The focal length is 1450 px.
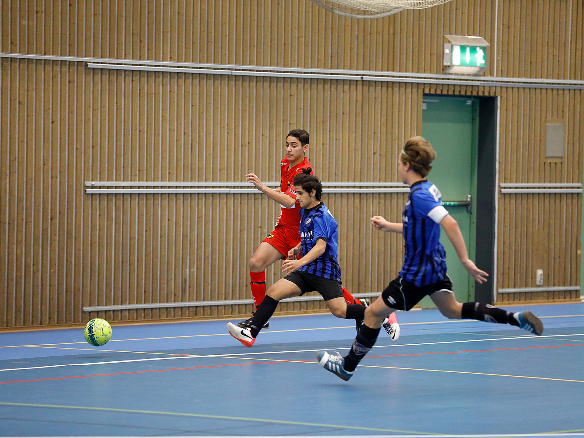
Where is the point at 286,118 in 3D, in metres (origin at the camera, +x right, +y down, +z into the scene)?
(-0.08, -1.42, 20.61)

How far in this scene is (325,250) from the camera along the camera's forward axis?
13962 mm

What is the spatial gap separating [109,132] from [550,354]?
23.6 feet

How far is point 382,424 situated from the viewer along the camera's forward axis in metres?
9.08

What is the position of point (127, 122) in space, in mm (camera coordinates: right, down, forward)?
(-2151, -1259, 19071)

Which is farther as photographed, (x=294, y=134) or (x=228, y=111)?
(x=228, y=111)

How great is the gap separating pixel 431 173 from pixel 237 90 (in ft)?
14.7

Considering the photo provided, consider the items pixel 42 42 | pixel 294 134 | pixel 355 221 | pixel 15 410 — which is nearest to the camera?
pixel 15 410

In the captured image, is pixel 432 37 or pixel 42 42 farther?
pixel 432 37

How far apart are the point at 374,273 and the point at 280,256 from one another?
239 inches

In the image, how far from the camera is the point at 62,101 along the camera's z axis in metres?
18.4

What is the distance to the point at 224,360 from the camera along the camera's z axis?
13.7 m

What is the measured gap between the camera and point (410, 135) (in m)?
22.1

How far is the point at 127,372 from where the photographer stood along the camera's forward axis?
1254 cm

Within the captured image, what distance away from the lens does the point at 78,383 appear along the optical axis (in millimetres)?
11594

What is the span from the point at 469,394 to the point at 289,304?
34.3 feet

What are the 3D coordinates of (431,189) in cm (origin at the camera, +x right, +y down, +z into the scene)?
(101, -21, 1051)

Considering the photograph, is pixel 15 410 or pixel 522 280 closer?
pixel 15 410

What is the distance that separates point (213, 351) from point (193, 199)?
17.4 feet

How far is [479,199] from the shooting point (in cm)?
2347

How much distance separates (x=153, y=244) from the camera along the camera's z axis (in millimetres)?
19455

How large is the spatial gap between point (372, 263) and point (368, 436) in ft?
43.7

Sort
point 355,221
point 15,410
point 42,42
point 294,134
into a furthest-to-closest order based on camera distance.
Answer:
point 355,221
point 42,42
point 294,134
point 15,410
